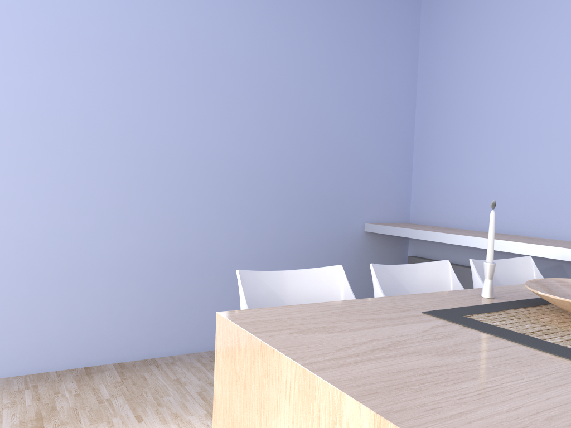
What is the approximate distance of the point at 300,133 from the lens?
3.46m

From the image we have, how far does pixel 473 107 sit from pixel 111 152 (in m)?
2.44

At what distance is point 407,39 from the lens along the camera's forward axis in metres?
3.88

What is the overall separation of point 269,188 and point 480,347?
7.64ft

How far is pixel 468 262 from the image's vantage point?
3.50m

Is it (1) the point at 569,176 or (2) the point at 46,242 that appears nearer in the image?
(2) the point at 46,242

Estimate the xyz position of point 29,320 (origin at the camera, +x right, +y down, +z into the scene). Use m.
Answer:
(-1.40, 0.58, 2.69)

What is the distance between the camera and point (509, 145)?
10.6 feet

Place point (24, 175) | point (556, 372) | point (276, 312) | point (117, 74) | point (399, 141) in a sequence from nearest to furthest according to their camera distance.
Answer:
point (556, 372), point (276, 312), point (24, 175), point (117, 74), point (399, 141)

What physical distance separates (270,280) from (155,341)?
156 centimetres

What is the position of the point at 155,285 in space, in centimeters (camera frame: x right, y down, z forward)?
(-79, 44, 303)

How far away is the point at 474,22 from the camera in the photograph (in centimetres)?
348

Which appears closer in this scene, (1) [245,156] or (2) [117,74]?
(2) [117,74]

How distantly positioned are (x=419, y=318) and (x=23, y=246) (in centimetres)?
219

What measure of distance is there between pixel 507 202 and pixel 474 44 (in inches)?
45.1

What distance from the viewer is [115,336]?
2.93 metres

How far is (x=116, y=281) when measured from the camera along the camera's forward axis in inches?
115

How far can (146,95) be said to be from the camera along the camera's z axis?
2.93m

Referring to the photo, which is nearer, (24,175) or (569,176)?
(24,175)

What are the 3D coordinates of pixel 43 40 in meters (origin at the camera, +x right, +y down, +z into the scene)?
(-1.30, -0.93, 2.64)

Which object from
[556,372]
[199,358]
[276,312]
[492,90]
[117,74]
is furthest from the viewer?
[492,90]

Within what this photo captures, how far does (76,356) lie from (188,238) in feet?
3.05

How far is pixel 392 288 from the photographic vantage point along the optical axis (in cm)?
206
